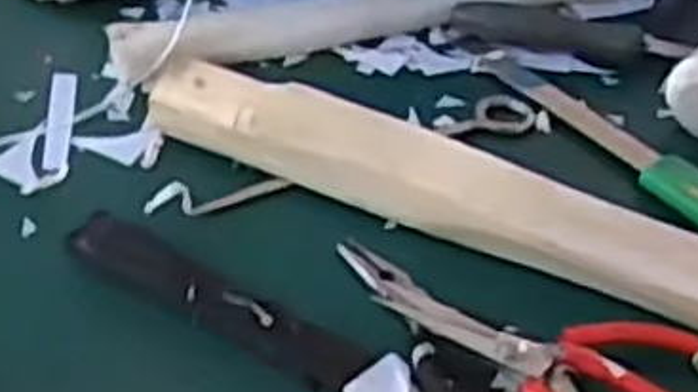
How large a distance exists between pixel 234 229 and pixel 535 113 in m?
0.172

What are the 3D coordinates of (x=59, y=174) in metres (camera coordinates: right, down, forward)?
(-0.141, -0.011, 0.579)

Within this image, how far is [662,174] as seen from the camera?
575 mm

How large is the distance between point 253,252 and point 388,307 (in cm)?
6.7

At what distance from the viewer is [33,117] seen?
0.613 m

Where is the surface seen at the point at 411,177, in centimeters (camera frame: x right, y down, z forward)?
(2.8, -0.8, 53.8)

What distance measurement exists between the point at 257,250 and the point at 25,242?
0.348ft

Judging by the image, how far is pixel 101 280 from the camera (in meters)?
0.515

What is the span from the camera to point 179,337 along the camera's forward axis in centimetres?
49.0

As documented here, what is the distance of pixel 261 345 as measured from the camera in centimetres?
48.9

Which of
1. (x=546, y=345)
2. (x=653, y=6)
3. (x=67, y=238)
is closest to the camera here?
(x=546, y=345)

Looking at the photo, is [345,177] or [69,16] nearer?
[345,177]

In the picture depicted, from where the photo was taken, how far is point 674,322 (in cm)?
49.2

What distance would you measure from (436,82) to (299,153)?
0.119 meters

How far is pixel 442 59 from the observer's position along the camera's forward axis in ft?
2.153

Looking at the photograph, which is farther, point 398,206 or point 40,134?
point 40,134

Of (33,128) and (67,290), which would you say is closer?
(67,290)

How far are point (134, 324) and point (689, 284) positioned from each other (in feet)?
0.754

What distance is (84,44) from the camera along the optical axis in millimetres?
661

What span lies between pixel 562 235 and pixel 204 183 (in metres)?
0.173

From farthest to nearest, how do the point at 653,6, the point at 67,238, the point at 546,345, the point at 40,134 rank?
1. the point at 653,6
2. the point at 40,134
3. the point at 67,238
4. the point at 546,345

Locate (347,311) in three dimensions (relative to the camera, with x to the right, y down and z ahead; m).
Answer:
(-0.001, 0.049, 0.503)

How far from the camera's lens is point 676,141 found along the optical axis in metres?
0.624
